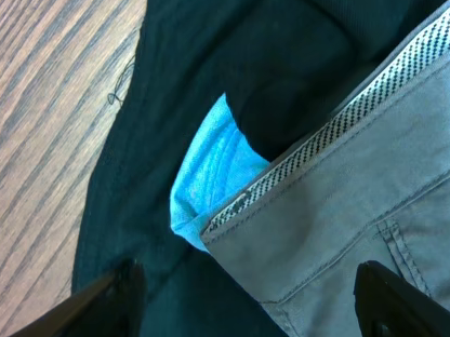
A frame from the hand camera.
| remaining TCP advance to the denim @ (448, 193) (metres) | 0.03 |
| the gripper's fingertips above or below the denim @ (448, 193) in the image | below |
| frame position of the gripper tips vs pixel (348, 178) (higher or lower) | lower |
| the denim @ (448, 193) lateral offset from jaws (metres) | 0.07 right |
